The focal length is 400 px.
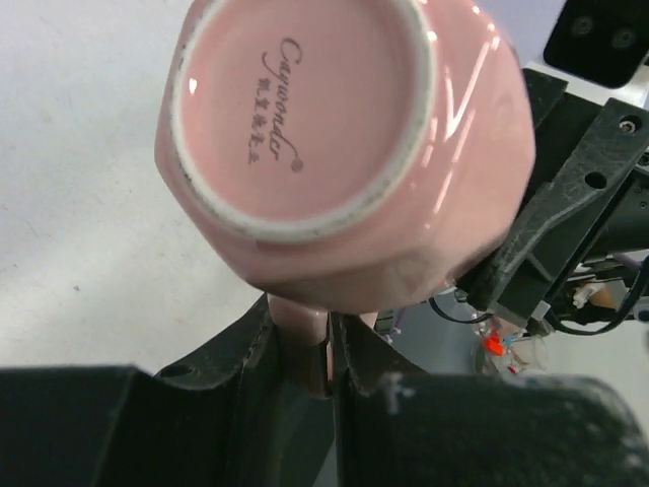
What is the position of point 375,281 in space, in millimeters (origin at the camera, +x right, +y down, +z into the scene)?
(13, 8, 95)

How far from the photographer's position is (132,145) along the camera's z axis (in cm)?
45.4

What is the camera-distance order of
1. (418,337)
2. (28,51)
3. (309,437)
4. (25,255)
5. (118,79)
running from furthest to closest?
(418,337), (309,437), (118,79), (28,51), (25,255)

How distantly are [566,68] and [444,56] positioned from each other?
0.15 meters

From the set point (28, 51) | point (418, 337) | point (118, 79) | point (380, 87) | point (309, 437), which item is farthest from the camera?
point (418, 337)

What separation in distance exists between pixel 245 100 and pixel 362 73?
0.085 ft

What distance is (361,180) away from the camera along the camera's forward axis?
8.2 centimetres

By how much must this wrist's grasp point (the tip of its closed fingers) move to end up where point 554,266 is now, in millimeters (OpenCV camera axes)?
(102, -10, 19)

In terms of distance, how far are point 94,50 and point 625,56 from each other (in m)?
0.50

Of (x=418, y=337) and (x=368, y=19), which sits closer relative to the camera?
(x=368, y=19)

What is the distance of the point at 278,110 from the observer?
0.286ft

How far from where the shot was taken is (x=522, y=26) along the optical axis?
60.5cm

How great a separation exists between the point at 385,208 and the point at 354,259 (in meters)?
0.01

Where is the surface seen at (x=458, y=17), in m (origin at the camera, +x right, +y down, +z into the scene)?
(0.029, -0.049, 0.084)

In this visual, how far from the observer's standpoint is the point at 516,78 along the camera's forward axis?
0.298 feet

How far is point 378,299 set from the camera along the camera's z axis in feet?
0.33

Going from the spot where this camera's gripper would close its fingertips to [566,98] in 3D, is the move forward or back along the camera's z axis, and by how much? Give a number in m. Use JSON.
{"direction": "forward", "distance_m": 0.020}

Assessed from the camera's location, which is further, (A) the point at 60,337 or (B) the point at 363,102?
(A) the point at 60,337

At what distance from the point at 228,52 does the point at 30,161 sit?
0.39 m

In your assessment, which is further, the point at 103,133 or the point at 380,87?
the point at 103,133

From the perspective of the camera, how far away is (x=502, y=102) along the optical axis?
0.292ft

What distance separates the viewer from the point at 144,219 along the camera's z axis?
0.44 m

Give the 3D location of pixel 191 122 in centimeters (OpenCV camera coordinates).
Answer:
(-2.9, -2.8, 8.8)

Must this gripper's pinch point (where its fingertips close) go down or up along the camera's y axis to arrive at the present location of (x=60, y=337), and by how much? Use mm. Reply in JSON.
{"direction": "down", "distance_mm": 63}

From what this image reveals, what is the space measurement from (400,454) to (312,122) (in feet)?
0.23

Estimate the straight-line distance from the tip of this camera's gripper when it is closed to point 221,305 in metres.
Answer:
0.36

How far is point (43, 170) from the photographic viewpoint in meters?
0.38
